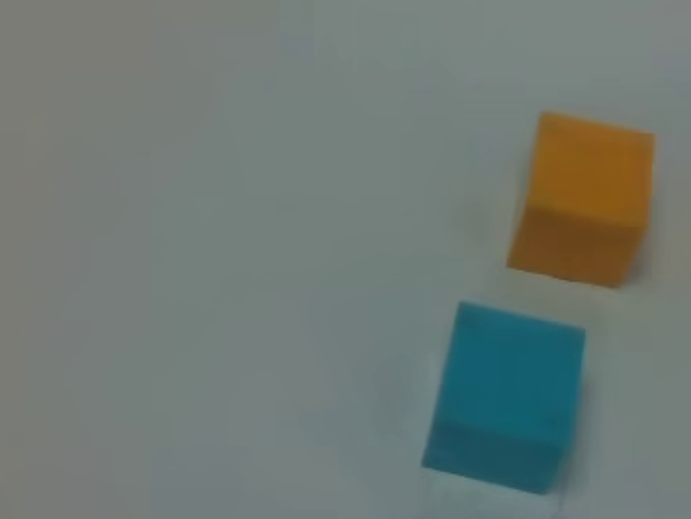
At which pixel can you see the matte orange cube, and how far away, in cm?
(582, 198), 38.2 cm

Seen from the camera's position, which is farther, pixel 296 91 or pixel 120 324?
pixel 296 91

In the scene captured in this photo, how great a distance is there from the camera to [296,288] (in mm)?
402

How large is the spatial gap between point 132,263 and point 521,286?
134 mm

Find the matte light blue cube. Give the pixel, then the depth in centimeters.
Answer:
(504, 392), 34.4 centimeters

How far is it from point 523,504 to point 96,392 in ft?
0.45

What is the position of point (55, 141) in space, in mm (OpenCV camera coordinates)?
(-104, -42, 432)

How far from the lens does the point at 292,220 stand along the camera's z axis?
0.42 metres

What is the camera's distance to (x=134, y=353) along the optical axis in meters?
0.38

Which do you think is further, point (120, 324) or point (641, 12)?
point (641, 12)

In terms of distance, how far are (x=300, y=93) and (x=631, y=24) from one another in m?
0.14

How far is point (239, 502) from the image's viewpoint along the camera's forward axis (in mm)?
356

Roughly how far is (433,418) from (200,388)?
0.08 metres

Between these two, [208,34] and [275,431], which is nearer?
[275,431]

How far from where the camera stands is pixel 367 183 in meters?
0.43

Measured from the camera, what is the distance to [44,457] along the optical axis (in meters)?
0.36

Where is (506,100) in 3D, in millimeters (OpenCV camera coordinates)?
(63, -62, 460)

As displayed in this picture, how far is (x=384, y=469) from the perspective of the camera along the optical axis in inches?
14.38

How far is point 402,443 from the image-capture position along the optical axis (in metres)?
0.37
